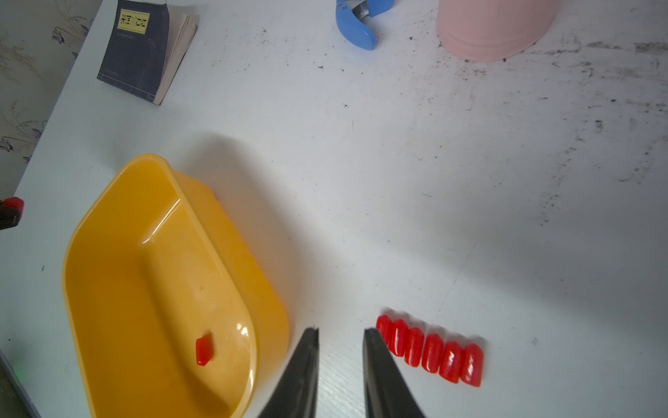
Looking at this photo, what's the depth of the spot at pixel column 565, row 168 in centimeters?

17.1

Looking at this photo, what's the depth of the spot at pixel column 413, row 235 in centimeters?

19.5

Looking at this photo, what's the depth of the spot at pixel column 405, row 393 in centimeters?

6.2

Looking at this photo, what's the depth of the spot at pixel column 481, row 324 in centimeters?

16.9

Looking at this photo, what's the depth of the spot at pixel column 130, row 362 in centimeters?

21.1

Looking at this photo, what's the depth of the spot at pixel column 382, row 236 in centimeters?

20.3

